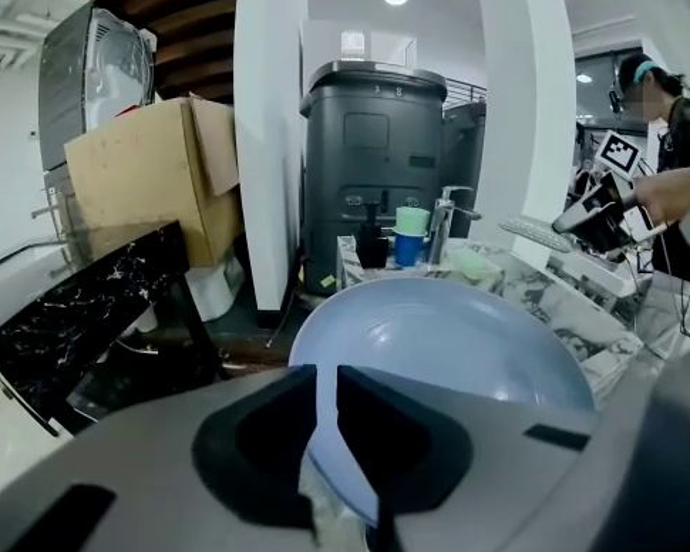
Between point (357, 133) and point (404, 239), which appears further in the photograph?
point (357, 133)

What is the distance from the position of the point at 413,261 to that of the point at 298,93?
1547mm

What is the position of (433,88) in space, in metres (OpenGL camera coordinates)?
(0.334, 0.668, -0.595)

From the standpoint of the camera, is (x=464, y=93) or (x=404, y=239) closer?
(x=404, y=239)

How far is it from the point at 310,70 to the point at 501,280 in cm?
186.4

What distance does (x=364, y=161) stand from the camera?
70.0 centimetres

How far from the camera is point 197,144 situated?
0.40 m

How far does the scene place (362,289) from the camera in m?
0.22

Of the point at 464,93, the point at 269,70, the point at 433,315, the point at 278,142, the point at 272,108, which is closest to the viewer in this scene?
the point at 433,315

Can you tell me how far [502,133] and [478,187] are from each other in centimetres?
21.4

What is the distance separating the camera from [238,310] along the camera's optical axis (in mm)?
1009

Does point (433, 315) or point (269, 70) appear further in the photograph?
point (269, 70)

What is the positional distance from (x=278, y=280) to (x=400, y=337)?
714mm

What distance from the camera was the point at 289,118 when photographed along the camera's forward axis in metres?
0.96

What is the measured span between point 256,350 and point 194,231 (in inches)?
21.09

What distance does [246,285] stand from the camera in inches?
47.58

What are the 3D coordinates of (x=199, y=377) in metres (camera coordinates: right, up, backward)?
(-0.488, -0.358, -0.604)

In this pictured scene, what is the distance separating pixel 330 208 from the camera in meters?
0.77

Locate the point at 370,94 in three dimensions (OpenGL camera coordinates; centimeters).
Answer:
(9.9, 61.5, -59.2)

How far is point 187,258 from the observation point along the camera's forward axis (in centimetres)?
50.9

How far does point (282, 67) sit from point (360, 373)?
3.826 feet

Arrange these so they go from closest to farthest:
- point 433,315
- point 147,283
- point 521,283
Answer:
point 433,315, point 147,283, point 521,283

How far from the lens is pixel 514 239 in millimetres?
565
